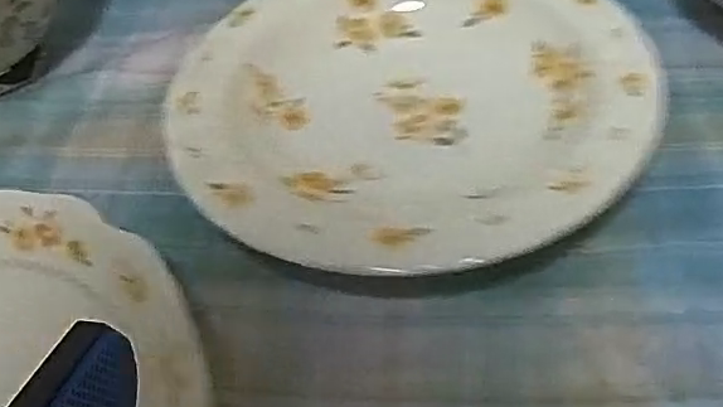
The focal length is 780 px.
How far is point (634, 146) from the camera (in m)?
0.28
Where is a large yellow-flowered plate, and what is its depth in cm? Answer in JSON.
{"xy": [396, 112], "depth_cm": 34.8}
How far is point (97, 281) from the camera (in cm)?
25.6
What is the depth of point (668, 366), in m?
0.25
